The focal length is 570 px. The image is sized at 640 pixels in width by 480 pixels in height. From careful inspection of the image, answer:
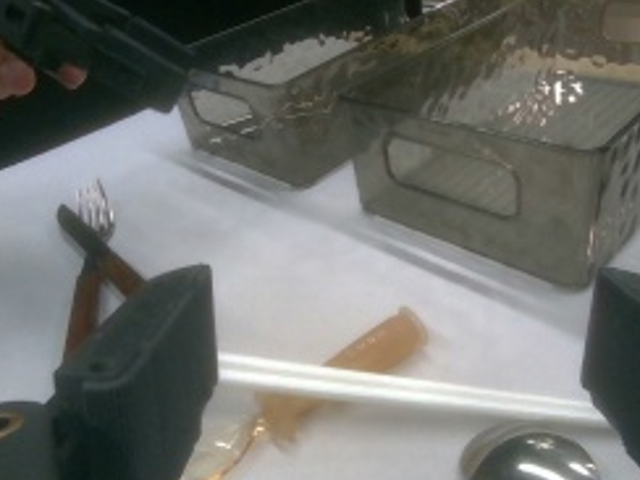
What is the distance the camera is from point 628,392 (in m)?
0.086

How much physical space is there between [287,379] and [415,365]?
59 mm

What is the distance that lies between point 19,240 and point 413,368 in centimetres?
31.0

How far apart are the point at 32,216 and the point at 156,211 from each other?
0.105 m

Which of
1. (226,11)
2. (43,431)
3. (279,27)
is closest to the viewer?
(43,431)

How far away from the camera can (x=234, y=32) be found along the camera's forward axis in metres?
0.492

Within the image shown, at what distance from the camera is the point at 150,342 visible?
0.073 metres

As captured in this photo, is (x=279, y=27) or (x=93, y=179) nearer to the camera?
(x=93, y=179)

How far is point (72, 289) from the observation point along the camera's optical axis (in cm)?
35.3

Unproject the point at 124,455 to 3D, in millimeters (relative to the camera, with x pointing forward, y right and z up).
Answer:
(66, -23, -25)

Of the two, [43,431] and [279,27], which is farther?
[279,27]

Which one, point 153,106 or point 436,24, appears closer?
point 153,106

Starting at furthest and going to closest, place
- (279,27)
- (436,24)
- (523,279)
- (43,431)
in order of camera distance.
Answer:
(279,27) > (436,24) > (523,279) > (43,431)

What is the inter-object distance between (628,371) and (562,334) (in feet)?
0.583

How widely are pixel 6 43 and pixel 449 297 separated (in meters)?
0.240

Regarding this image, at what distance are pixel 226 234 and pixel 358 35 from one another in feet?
1.051

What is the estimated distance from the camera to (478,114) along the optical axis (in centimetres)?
42.3

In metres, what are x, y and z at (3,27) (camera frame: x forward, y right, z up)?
(0.255, -0.136, 0.091)

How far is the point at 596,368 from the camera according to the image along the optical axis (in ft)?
0.309

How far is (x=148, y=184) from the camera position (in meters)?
0.454

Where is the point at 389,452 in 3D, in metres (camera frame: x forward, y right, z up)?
(0.218, 0.027, -0.083)

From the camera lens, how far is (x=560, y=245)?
10.25 inches

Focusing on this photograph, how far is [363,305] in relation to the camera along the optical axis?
0.956 ft
